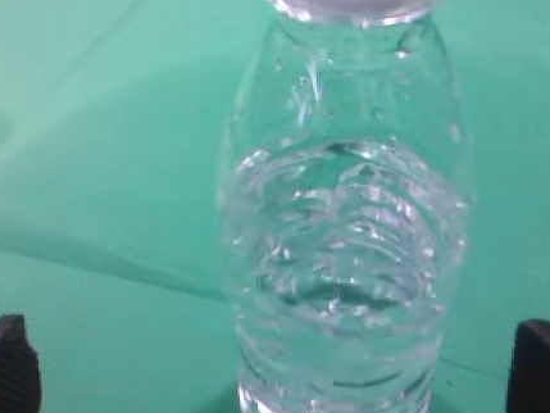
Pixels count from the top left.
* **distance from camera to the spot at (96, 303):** 10.5 inches
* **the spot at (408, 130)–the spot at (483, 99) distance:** 2.0 inches
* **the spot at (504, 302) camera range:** 10.0 inches
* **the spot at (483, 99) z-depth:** 13.6 inches
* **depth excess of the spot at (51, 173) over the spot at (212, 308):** 2.6 inches
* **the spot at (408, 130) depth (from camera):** 13.0 inches
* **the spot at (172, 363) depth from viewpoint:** 9.6 inches
